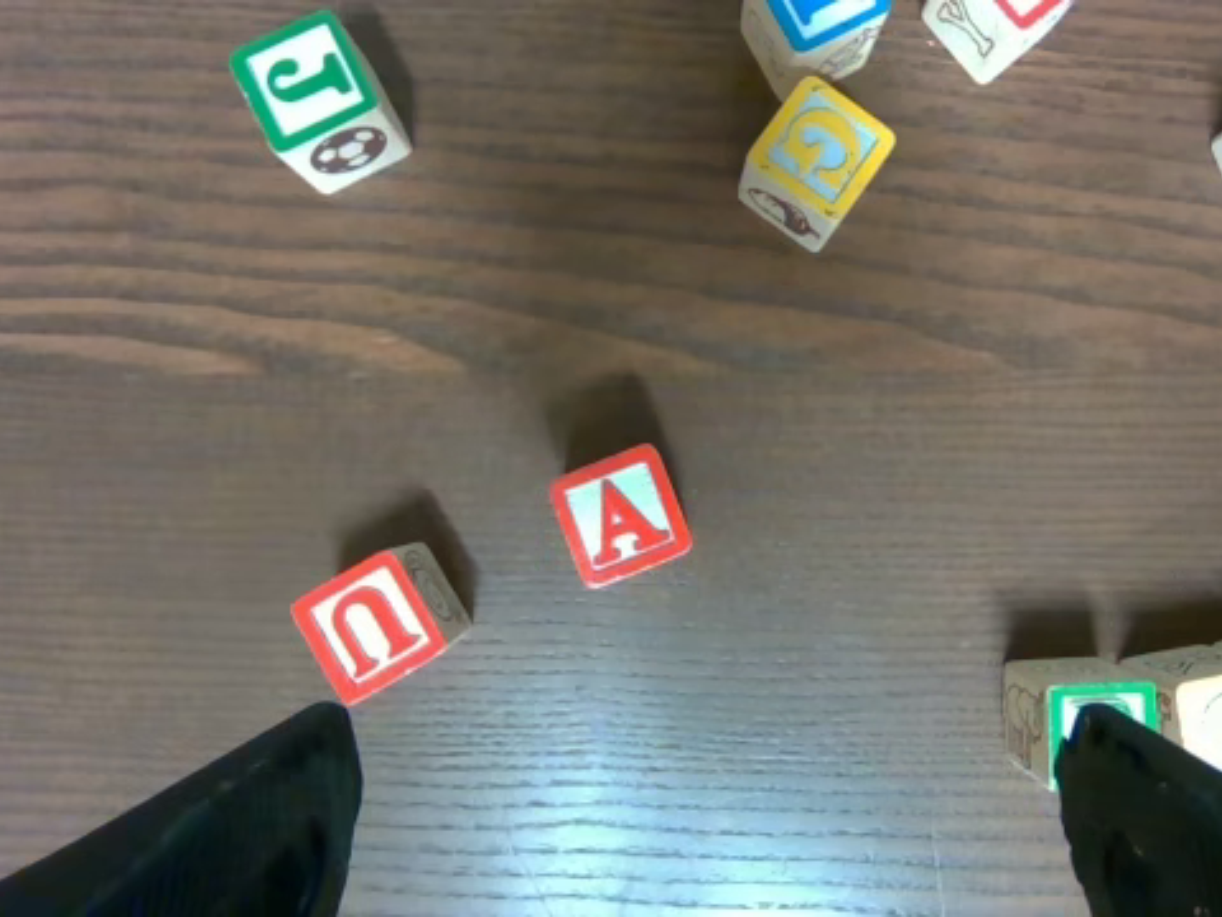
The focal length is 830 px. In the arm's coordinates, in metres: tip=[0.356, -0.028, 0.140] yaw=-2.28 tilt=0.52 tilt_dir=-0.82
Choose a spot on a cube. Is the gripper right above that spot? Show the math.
Cube: at (625, 513)
Where the gripper would land: (666, 603)
Gap right in the image ≈ -0.011 m
Gap up in the image ≈ 0.027 m
Image right, in the arm's axes = (cos(yaw), sin(yaw)) = (cos(-2.28), sin(-2.28)) = (-0.651, -0.759)
Image up, in the arm's axes = (-sin(yaw), cos(yaw)) = (0.759, -0.651)
Move = gap right × image right + gap up × image up = -0.011 × (-0.651, -0.759) + 0.027 × (0.759, -0.651) = (0.028, -0.009) m
Goal = tip + move = (0.356, -0.028) + (0.028, -0.009) = (0.384, -0.037) m
Length of the move = √(0.028² + (-0.009)²) = 0.029 m
Lined up (within 0.02 m)? 0.029 ≥ 0.02, so no
